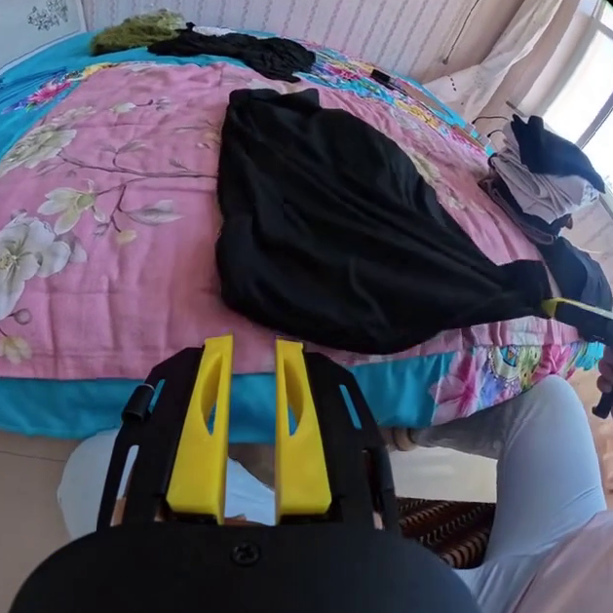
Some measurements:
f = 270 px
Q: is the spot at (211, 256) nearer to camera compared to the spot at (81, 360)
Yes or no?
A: No.
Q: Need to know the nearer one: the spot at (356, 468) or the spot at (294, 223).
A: The spot at (356, 468).
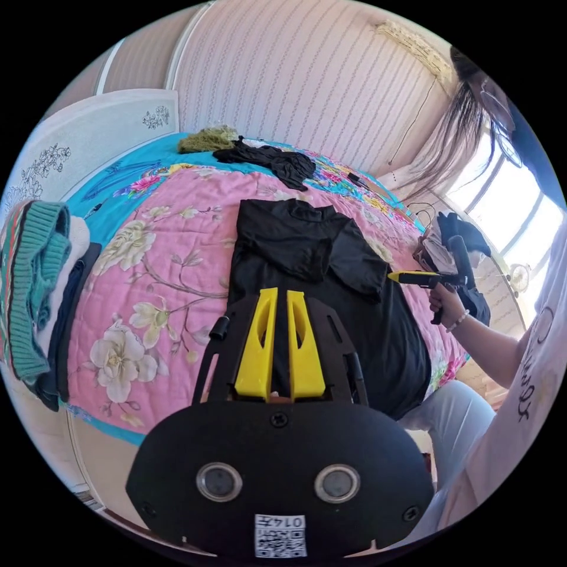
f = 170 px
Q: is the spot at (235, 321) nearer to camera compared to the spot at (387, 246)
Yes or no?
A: Yes.
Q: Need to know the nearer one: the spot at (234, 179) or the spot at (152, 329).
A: The spot at (152, 329).
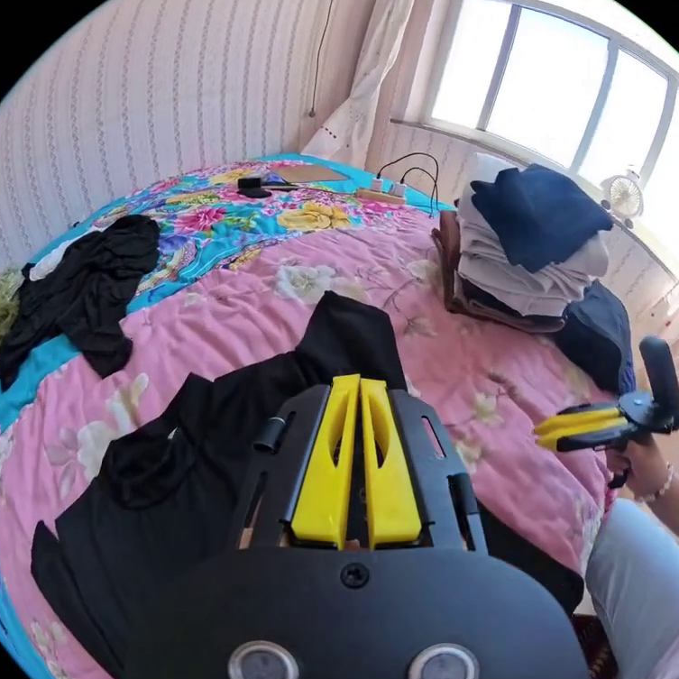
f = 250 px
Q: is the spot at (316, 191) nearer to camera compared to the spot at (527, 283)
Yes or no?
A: No.
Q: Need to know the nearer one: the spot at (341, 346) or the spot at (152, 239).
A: The spot at (341, 346).
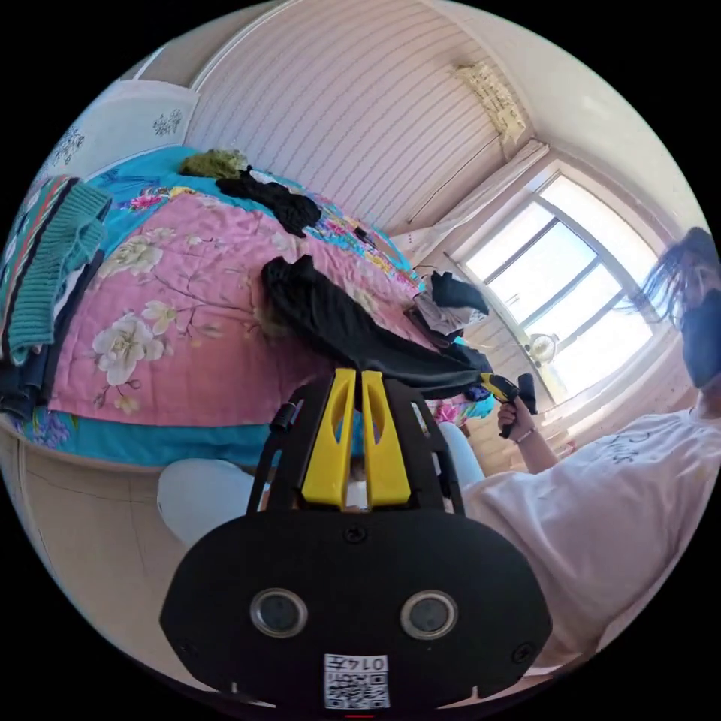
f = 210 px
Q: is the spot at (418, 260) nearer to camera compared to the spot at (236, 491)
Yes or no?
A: No.
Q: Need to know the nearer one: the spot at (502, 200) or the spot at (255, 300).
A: The spot at (255, 300).
